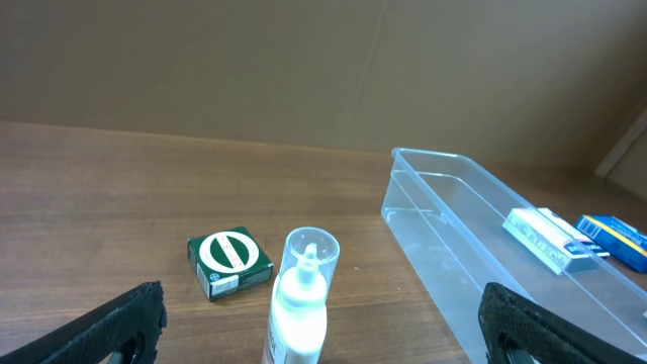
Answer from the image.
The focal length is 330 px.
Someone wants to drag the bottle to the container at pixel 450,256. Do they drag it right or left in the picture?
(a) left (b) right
(b) right
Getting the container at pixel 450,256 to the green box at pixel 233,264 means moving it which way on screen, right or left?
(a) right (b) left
(b) left
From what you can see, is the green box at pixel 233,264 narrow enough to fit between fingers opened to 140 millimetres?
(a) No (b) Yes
(b) Yes
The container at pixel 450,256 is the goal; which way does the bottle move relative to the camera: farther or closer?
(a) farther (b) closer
(a) farther
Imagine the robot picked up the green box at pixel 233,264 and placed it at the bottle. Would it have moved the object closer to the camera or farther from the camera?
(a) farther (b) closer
(b) closer
